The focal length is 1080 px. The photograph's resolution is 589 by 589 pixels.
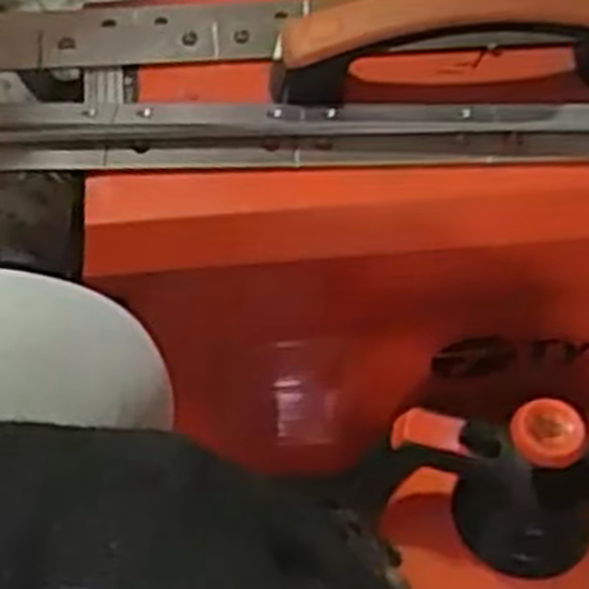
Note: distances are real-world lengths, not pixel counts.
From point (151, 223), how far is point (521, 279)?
0.206 meters

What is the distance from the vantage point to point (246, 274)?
57.3 cm

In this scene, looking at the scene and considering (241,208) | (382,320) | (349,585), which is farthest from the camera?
(382,320)

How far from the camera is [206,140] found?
56.9 centimetres

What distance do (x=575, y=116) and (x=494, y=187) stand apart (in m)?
0.057

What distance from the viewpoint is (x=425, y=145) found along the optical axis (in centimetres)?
57.2

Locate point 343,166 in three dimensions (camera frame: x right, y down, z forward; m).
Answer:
(0.026, -0.067, 0.569)

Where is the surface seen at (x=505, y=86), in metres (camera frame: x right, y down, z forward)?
(0.116, -0.115, 0.605)

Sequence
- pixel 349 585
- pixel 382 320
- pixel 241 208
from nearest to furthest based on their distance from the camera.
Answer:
pixel 349 585 < pixel 241 208 < pixel 382 320

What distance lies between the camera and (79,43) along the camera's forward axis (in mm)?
605

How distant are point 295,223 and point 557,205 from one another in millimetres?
136

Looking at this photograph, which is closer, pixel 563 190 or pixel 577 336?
pixel 563 190

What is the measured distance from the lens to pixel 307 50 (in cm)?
56.3

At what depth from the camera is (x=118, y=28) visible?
0.613 metres

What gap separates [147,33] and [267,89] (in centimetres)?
8.1

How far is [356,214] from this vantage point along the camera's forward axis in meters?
0.562

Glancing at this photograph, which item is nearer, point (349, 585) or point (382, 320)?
point (349, 585)

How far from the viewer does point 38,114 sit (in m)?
0.575

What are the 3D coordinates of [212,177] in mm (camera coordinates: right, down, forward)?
(-43, -62, 569)

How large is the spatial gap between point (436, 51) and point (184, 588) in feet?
1.507

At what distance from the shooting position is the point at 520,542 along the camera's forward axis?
1.834 ft

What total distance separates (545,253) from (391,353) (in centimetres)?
11.3

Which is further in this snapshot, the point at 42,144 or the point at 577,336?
the point at 577,336
